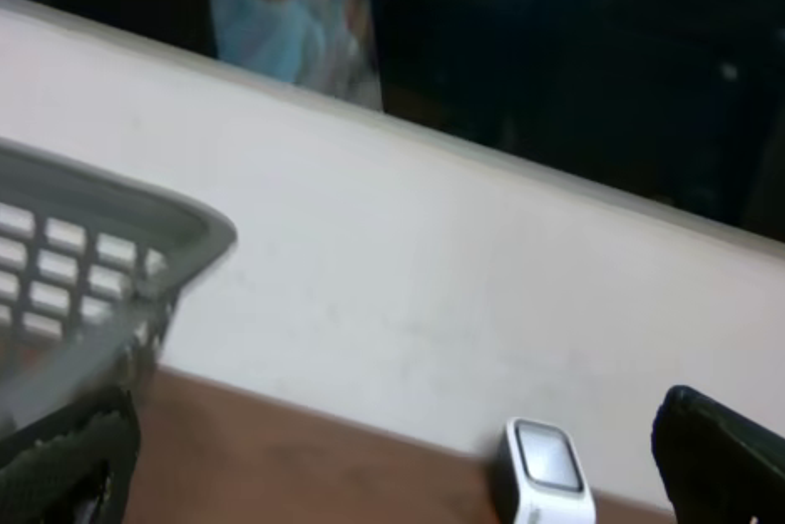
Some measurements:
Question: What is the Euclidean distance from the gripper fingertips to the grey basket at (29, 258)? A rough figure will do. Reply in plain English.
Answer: Straight-line range from the fingertips to the grey basket at (29, 258): 36cm.

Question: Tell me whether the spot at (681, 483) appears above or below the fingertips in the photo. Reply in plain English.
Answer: In the photo, the spot at (681, 483) is below the fingertips.

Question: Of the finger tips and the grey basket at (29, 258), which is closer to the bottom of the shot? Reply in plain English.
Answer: The finger tips are nearer the bottom of the shot than the grey basket at (29, 258).

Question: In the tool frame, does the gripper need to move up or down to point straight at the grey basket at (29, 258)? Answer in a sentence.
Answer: In the end effector's frame, the vertical direction toward the grey basket at (29, 258) is down.

